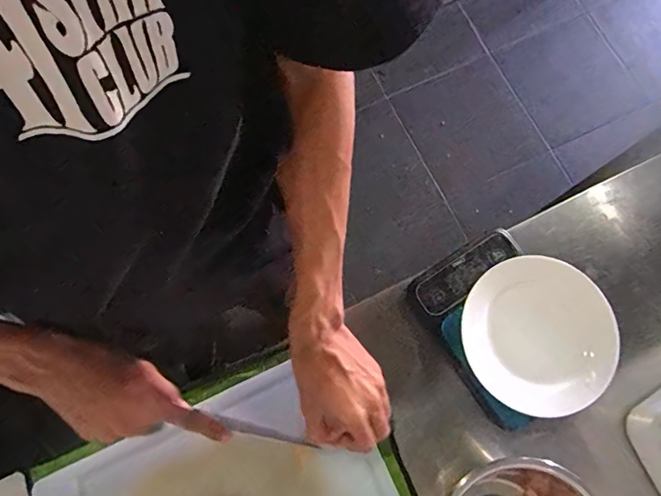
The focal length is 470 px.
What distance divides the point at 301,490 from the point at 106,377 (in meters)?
0.230

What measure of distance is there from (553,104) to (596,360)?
145.3 cm

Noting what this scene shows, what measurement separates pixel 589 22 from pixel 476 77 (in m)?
0.474

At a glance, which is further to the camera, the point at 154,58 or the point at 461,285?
the point at 461,285

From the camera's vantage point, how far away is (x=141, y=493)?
49.0 cm

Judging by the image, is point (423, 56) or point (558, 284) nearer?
point (558, 284)

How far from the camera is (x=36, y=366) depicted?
394 mm

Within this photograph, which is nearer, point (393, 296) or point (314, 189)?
point (314, 189)

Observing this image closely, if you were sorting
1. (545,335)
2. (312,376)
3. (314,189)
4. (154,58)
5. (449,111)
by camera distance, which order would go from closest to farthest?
(154,58) < (314,189) < (312,376) < (545,335) < (449,111)

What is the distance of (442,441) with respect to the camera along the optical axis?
64.2 centimetres

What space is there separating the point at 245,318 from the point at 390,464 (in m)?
0.229

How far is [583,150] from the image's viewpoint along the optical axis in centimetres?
157.0

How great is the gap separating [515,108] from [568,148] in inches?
9.15

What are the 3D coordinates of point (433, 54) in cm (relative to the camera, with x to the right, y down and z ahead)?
(38.3, -72.4, 175.8)

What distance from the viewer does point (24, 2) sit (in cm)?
15.1

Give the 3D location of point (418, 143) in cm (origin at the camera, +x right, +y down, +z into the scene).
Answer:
(31.0, -36.6, 165.0)

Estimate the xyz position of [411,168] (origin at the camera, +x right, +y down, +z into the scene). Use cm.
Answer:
(27.3, -26.9, 158.7)

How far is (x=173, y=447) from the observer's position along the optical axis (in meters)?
0.500

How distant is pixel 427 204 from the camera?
1.578m

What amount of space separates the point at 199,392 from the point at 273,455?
0.350 feet

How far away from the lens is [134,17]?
175mm

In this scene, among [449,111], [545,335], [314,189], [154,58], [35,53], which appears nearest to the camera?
[35,53]

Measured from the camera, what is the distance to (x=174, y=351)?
0.527m
